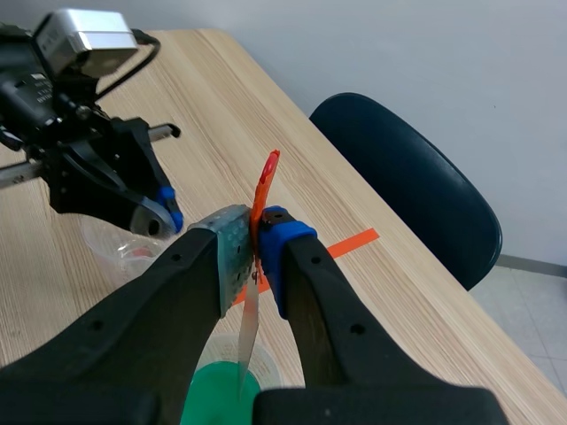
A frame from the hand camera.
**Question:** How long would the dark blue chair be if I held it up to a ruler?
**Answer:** 0.407 m

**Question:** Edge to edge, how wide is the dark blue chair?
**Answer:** 0.123 m

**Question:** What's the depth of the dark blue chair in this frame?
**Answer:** 0.601 m

